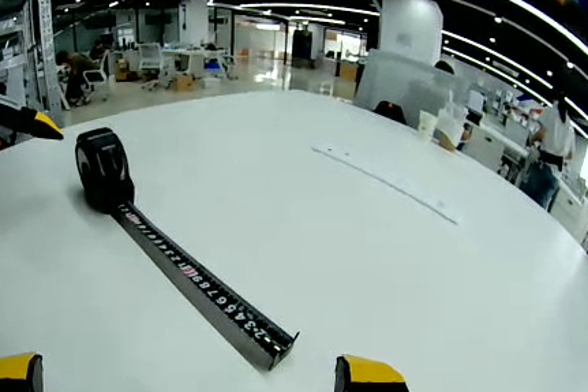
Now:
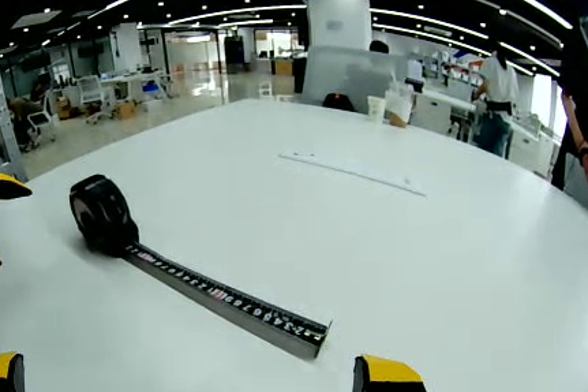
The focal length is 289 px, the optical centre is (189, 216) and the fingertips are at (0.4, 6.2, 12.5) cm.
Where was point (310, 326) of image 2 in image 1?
[274, 332]
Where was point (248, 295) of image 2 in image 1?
[219, 280]
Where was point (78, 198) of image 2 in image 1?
[81, 148]
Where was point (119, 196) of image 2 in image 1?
[119, 151]
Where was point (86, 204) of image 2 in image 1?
[86, 154]
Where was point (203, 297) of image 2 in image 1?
[174, 270]
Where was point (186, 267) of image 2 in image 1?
[167, 235]
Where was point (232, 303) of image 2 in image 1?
[198, 284]
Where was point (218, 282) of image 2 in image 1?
[193, 258]
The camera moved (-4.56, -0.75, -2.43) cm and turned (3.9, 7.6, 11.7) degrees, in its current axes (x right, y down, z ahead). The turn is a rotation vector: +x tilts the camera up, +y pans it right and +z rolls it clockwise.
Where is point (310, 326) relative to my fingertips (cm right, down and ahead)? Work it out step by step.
Same point in image 1: (274, 332)
Lens distortion: too large to triangulate
Depth ≈ 20.1 cm
Right of the camera ≈ 9.5 cm
Down from the camera ≈ 8.6 cm
From the fingertips = (right, down, depth) − fingertips = (9.5, 8.6, 20.1) − (0.4, 6.2, 12.5) = (9.1, 2.4, 7.6) cm
Would the fingertips close on that exact spot? no
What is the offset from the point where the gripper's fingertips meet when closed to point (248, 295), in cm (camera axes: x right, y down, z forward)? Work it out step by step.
Same point in image 1: (219, 280)
Lens distortion: small
Without the rotation = (219, 280) rotated by (-3.9, -7.6, -11.7) degrees = (195, 297)
Parallax in x = 195 − 248 = -53 px
Pixels from centre = 195 − 189 = 6 px
Depth = (focal length × move right − pixels from centre × move ahead) ÷ parallax = (289 × (-4.56) − 6 × (-2.43)) ÷ (-53) = (-1317.84 − (-14.58)) ÷ (-53) = -1303.26 ÷ (-53) = 24.6 cm
Right of the camera ≈ 5.3 cm
Down from the camera ≈ 7.1 cm
From the fingertips = (right, down, depth) − fingertips = (5.3, 7.1, 24.6) − (0.4, 6.2, 12.5) = (4.9, 0.9, 12.1) cm
Would the fingertips close on that exact spot? no
